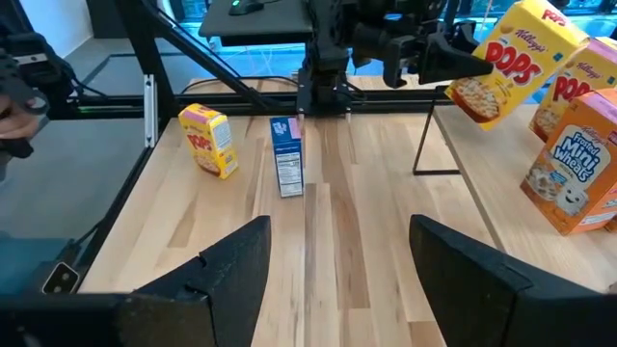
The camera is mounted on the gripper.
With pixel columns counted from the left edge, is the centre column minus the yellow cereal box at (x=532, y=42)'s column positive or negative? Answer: negative
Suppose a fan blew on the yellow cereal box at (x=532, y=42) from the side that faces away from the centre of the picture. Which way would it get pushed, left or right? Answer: left
